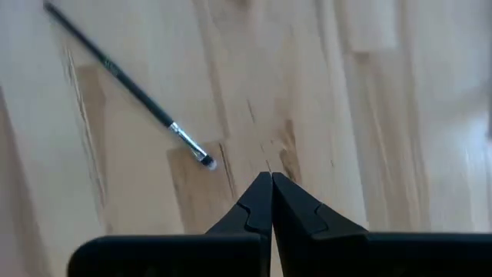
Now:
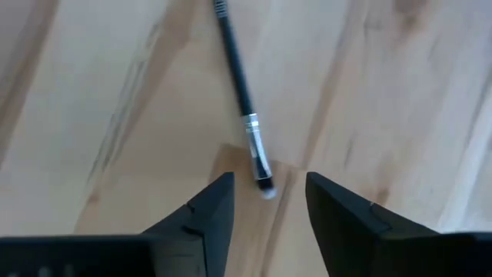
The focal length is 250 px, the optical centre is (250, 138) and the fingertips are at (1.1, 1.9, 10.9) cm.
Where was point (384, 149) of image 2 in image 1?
[275, 96]
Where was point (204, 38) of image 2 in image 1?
[115, 92]
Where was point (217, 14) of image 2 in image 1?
[113, 74]
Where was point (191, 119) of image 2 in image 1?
[137, 147]
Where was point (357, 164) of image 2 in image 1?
[261, 115]
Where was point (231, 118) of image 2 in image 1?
[161, 132]
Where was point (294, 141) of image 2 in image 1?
[210, 124]
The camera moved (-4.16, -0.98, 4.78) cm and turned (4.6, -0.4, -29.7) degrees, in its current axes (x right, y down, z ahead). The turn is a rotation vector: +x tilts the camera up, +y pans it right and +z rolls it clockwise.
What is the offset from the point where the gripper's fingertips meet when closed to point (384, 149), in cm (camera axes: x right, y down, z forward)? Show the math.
Same point in image 1: (275, 96)
Lens distortion: small
Corrected for the turn = (275, 96) rotated by (-4.6, 0.4, 29.7) degrees = (289, 134)
Disparity in x = 289 - 384 = -95 px
Pixels from centre = 289 - 250 = 39 px
Depth = (focal length × move right - pixels from centre × move ahead) / disparity = (250 × (-4.16) - 39 × 4.78) / (-95) = (-1040 - 186.42) / (-95) = -1226.42 / (-95) = 12.9 cm
Right of the camera = (x - centre x) × depth / focal length = (384 - 250) × 12.9 / 250 = 6.9 cm
Down from the camera = (y - centre y) × depth / focal length = (149 - 138) × 12.9 / 250 = 0.6 cm
Offset = (right, down, depth) - fingertips = (6.9, 0.6, 12.9) - (1.1, 1.9, 10.9) = (5.8, -1.3, 2.0) cm
Is that point where the fingertips would close? no
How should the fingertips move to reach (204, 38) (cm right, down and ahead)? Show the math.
Same point in image 1: (115, 92)
Lens distortion: small
Corrected for the turn = (115, 92) rotated by (-4.6, 0.4, 29.7) degrees = (154, 53)
Disparity in x = 154 - 204 = -50 px
Pixels from centre = 154 - 250 = -96 px
Depth = (focal length × move right - pixels from centre × move ahead) / disparity = (250 × (-4.16) - (-96) × 4.78) / (-50) = (-1040 - (-458.88)) / (-50) = -581.12 / (-50) = 11.6 cm
Right of the camera = (x - centre x) × depth / focal length = (204 - 250) × 11.6 / 250 = -2.1 cm
Down from the camera = (y - centre y) × depth / focal length = (38 - 138) × 11.6 / 250 = -4.6 cm
Offset = (right, down, depth) - fingertips = (-2.1, -4.6, 11.6) - (1.1, 1.9, 10.9) = (-3.2, -6.5, 0.7) cm
Is that point where the fingertips would close? no
